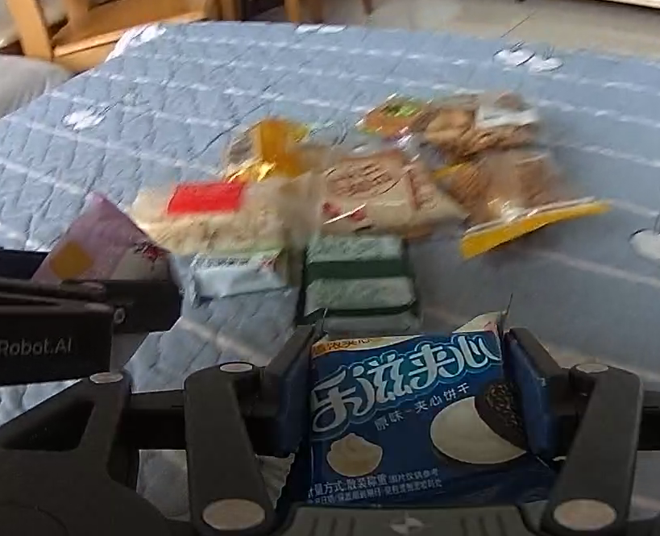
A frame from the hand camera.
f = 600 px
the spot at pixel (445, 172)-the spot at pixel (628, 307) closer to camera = the spot at pixel (628, 307)
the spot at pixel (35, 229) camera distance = 402 mm
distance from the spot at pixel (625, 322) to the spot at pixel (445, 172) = 159 mm
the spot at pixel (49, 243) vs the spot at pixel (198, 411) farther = the spot at pixel (49, 243)
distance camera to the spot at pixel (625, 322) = 271 mm
